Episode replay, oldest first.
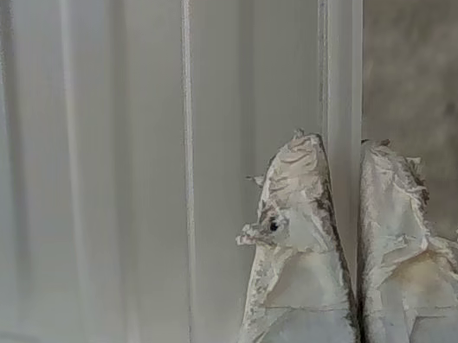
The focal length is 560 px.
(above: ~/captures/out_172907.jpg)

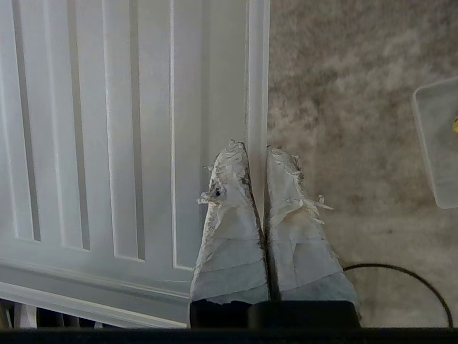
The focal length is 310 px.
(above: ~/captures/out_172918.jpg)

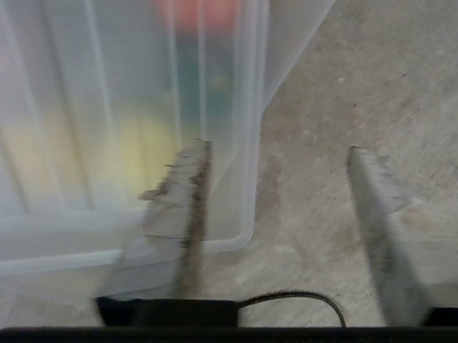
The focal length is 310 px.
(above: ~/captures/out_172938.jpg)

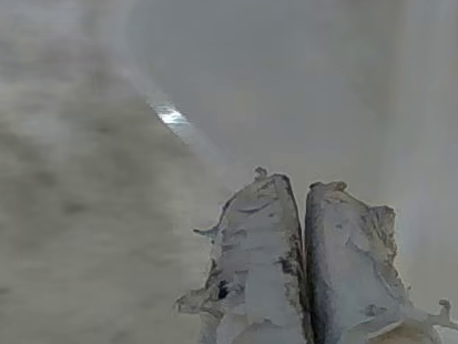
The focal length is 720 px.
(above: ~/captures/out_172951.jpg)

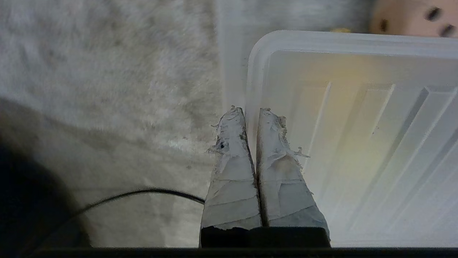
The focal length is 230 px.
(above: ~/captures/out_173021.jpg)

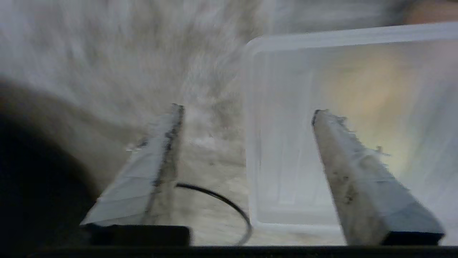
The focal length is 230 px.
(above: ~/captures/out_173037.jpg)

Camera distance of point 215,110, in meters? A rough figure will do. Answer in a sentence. From where the picture was taken, point 215,110 is about 0.29 m away.
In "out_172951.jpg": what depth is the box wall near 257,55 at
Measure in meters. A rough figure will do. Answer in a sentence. The box wall near 257,55 lies at roughly 0.24 m from the camera.
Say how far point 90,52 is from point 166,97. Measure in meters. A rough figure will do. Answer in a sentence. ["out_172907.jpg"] A straight line from point 90,52 to point 166,97 would be 0.03 m long.
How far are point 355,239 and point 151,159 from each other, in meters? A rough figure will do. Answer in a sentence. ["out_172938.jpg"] The 3D distance between point 355,239 and point 151,159 comes to 0.26 m.
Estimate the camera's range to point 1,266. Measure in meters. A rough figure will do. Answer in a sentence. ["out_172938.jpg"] From the lens, point 1,266 is about 0.30 m away.
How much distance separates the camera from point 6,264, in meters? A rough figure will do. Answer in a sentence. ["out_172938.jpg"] The distance between the camera and point 6,264 comes out to 0.30 m.
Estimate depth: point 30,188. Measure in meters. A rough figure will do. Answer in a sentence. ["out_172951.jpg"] Point 30,188 has a depth from the camera of 0.29 m.
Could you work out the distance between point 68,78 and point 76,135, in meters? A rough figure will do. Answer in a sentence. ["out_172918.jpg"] Taking depth into account, point 68,78 and point 76,135 are 0.04 m apart.
